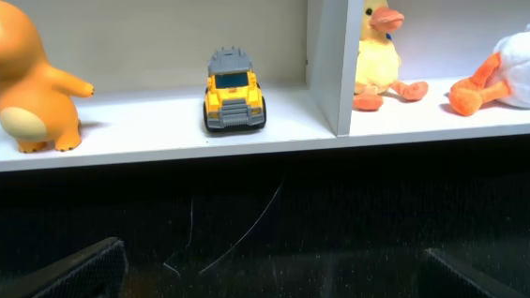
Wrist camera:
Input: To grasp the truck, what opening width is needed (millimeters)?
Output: 57 mm.
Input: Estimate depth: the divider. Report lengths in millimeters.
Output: 306 mm.
